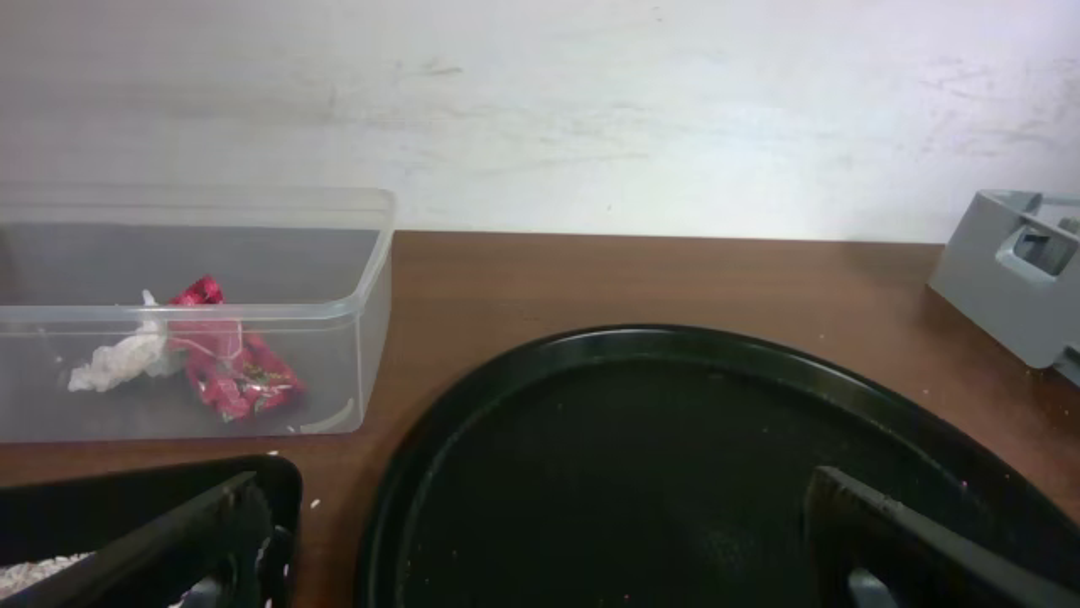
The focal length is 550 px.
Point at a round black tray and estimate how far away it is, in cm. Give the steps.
Pixel: (598, 475)
Opposite edges: (390, 467), (1005, 464)
Size in pixels = √((1005 - 390)² + (467 - 464)²) = 615 px
Physical size ≈ 35.2 cm
Depth = focal length × physical size / size in pixels = 550 × 35.2 / 615 = 31.5 cm
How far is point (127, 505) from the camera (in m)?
0.258
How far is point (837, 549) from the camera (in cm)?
8.5
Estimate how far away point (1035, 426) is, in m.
0.388
